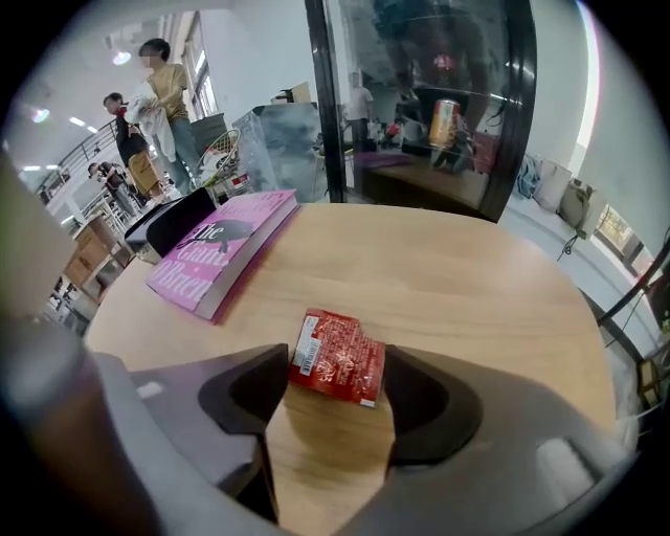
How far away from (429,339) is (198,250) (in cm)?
27.1

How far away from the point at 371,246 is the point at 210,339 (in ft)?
0.644

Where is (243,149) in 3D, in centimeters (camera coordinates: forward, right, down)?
(97.7, -73.0, -95.1)

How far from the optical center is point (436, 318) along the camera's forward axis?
0.116 meters

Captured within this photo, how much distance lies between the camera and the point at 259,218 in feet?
0.656

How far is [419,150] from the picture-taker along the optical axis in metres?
0.248

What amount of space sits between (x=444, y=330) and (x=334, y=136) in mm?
391

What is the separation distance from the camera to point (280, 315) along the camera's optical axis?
133 millimetres

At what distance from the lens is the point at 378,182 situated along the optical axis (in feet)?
1.184

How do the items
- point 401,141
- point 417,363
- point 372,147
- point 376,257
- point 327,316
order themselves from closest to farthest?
point 417,363 < point 327,316 < point 376,257 < point 401,141 < point 372,147

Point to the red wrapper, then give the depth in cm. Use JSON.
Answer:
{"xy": [338, 356], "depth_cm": 10.2}

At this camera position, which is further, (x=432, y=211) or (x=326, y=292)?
(x=432, y=211)

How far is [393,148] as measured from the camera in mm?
279

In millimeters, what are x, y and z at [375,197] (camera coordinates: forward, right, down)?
(393, 107, -189)

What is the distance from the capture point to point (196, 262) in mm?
152

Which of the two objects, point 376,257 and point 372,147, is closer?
point 376,257

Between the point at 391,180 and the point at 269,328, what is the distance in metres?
0.385

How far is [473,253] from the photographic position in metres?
0.159
